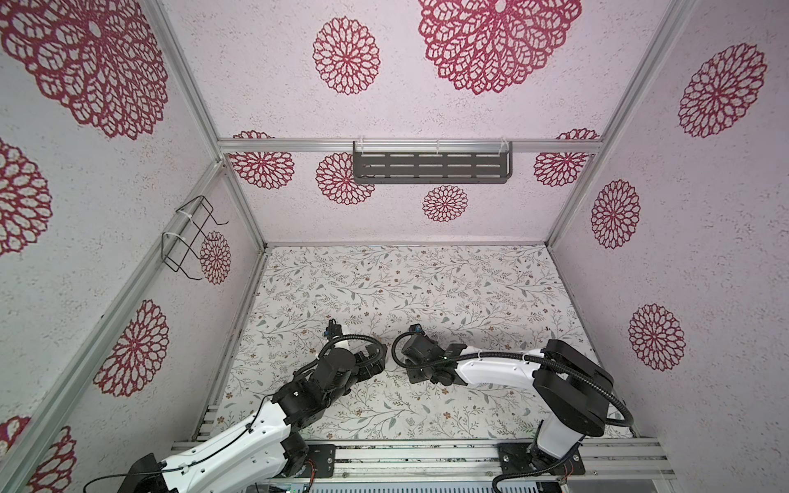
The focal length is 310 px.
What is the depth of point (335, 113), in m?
0.886
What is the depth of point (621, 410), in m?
0.409
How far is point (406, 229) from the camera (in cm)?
123.8
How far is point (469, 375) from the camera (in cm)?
60.7
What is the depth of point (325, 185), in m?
1.076
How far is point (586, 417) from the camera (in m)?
0.446
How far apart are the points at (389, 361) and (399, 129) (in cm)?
70.5
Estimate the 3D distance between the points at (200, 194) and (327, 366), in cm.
63.4
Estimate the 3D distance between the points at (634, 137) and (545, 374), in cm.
80.7
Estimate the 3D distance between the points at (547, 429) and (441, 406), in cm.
30.9
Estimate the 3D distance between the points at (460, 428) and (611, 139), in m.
0.951
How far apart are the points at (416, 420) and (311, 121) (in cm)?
90.0
